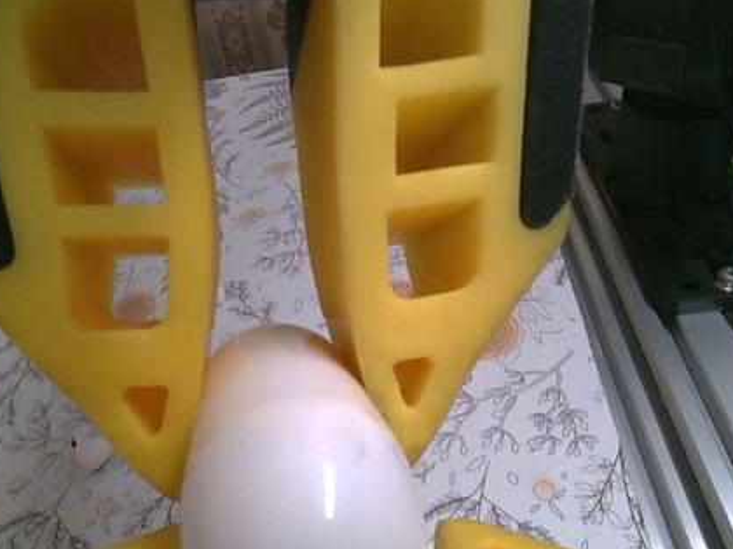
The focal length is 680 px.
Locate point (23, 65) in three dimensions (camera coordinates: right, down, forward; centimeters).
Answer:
(-3.2, -2.0, 6.2)

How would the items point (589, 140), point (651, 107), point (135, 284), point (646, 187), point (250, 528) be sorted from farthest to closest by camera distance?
point (589, 140), point (135, 284), point (646, 187), point (651, 107), point (250, 528)

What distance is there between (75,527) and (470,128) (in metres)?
0.30

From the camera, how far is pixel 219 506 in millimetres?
63

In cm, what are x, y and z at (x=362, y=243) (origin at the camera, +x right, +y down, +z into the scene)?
(-0.1, -0.3, 7.2)

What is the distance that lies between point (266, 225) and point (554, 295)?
0.634 feet

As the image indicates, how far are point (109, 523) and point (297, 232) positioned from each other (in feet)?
0.71

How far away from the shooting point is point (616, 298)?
378mm

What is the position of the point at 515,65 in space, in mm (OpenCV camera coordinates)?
(15, -21, 71)

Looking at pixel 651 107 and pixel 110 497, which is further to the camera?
pixel 651 107

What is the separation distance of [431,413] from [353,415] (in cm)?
1.4

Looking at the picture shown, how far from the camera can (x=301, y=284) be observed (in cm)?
41.1

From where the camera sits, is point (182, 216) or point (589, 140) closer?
point (182, 216)

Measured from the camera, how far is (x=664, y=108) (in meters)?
0.37

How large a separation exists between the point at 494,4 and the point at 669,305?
321mm

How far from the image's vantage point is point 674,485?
0.965ft

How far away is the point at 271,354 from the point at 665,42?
0.32 meters

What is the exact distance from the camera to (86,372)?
71mm

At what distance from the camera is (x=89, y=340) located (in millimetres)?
70

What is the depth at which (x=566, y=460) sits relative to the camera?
0.996ft

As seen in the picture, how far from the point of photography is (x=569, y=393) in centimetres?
33.0

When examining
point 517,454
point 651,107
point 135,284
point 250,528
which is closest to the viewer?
point 250,528

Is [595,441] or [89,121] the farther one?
[595,441]
